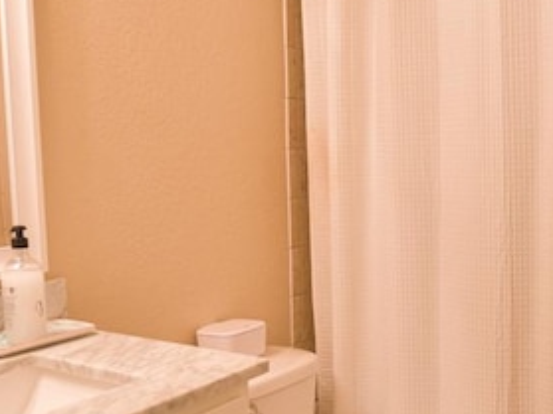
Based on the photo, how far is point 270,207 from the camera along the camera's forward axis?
222 cm

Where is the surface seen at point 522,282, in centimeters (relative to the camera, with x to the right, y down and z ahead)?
(62, 19, 185)

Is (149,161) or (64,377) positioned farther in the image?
(149,161)

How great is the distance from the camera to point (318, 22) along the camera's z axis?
2.17 m

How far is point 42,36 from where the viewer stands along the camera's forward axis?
1.62m

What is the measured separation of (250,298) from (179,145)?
1.68 feet

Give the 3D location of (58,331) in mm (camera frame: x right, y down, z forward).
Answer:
(-425, 247, 1507)

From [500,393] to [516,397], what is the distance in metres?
0.04

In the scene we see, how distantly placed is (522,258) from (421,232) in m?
0.28

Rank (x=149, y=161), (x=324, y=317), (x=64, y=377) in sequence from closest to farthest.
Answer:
(x=64, y=377) → (x=149, y=161) → (x=324, y=317)

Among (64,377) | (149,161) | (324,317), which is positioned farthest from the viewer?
(324,317)

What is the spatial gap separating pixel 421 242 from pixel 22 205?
3.29 ft

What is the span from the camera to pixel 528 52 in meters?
1.81

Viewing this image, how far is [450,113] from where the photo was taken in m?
1.93

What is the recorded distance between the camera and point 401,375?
6.68 ft

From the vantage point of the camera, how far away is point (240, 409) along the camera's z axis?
1293 mm

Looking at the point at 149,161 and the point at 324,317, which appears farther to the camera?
the point at 324,317

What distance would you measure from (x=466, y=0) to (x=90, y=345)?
123 centimetres

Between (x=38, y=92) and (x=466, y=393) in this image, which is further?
(x=466, y=393)

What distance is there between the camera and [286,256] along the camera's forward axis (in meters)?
2.29

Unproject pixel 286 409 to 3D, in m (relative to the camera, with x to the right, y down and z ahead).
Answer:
(0.03, 0.51, 1.88)

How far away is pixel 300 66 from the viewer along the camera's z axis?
232 cm

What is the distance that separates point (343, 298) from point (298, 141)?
0.51 meters
